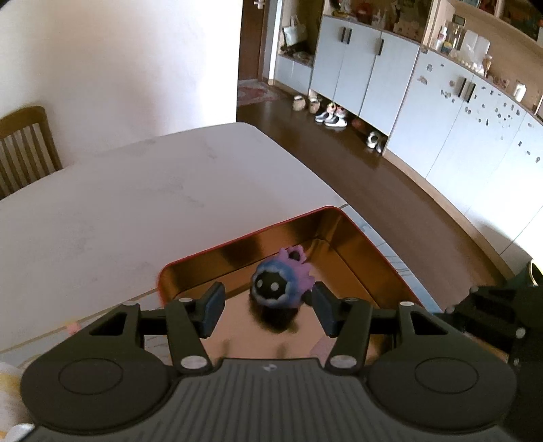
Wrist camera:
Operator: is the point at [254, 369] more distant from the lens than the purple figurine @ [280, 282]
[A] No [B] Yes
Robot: A
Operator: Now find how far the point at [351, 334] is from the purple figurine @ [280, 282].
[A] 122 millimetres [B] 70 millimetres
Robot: A
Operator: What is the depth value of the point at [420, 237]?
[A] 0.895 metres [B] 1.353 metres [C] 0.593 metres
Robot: B
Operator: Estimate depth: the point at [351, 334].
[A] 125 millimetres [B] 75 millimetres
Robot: B
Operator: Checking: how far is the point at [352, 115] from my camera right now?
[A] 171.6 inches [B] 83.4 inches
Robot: B
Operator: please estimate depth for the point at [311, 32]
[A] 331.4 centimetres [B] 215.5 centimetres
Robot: B
